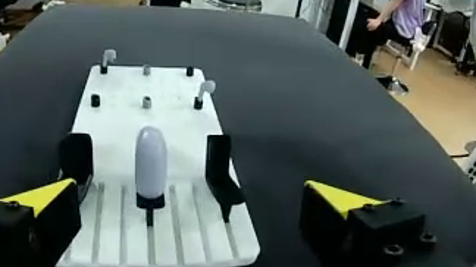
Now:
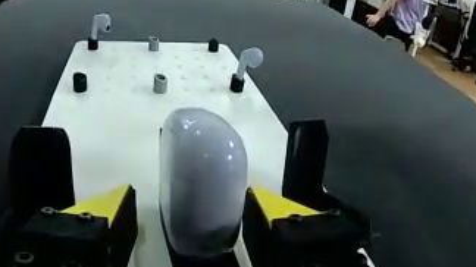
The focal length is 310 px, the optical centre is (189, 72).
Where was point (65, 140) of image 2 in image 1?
[89, 141]
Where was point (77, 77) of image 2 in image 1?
[93, 97]
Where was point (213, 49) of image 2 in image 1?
[190, 74]
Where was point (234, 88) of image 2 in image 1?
[196, 107]
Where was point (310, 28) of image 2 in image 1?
[280, 50]
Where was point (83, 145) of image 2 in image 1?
[100, 144]
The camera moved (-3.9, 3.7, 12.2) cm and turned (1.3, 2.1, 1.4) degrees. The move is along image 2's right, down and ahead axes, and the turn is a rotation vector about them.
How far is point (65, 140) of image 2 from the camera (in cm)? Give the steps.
In image 1: (89, 141)
Lens distortion: too large to triangulate
Depth ~ 11.6 cm
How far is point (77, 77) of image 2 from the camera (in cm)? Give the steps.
In image 1: (93, 97)
Lens distortion: too large to triangulate
Depth ~ 21.8 cm
